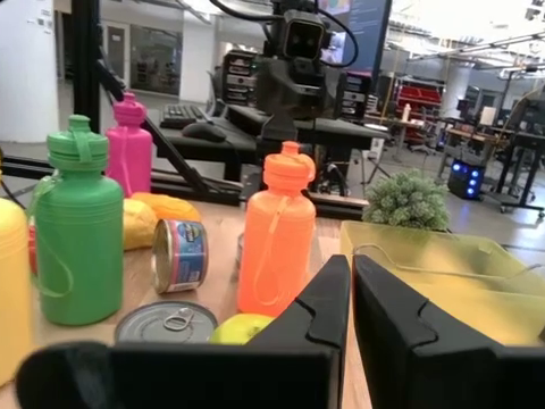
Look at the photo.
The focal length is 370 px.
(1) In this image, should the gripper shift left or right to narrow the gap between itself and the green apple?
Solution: Left
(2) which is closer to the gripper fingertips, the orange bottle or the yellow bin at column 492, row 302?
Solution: The orange bottle
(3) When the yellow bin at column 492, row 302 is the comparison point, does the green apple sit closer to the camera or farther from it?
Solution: Closer
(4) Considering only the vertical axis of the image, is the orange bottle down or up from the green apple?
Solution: Up
